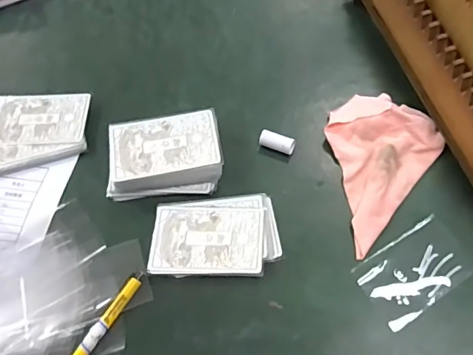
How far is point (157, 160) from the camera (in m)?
0.366
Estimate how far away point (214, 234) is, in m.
0.354
